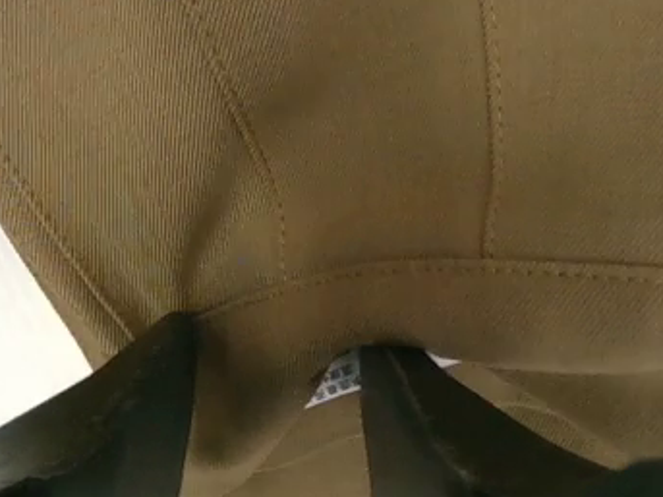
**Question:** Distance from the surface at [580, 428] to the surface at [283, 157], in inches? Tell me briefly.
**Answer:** The surface at [283, 157] and the surface at [580, 428] are 2.9 inches apart.

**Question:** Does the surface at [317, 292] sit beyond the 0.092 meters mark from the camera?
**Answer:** yes

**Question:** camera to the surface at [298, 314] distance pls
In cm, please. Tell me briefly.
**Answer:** In this image, the depth of the surface at [298, 314] is roughly 14.4 centimeters.

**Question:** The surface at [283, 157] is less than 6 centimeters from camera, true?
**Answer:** no

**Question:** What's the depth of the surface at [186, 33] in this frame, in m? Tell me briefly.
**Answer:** In camera coordinates, the surface at [186, 33] has a depth of 0.122 meters.

